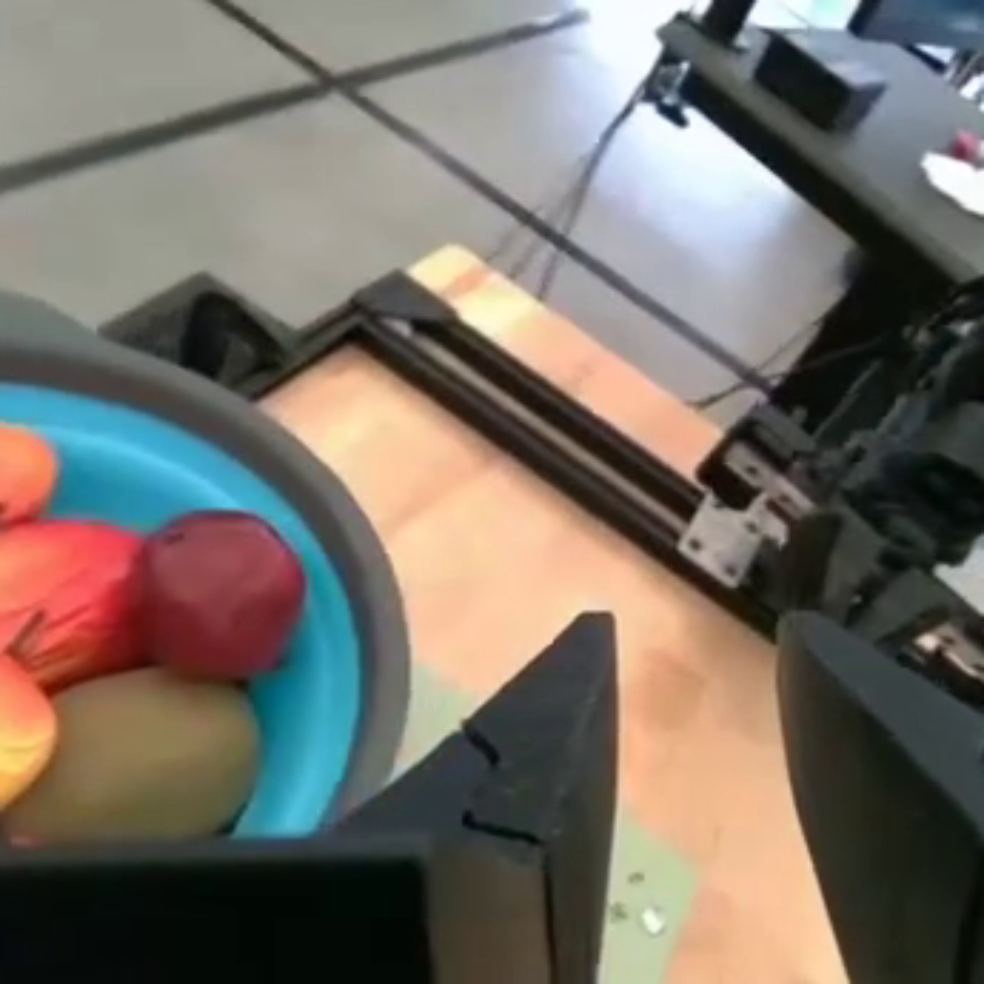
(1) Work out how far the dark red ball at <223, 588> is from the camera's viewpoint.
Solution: The depth is 24.3 centimeters.
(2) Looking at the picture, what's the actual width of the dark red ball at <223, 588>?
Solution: Probably around 4.1 centimeters.
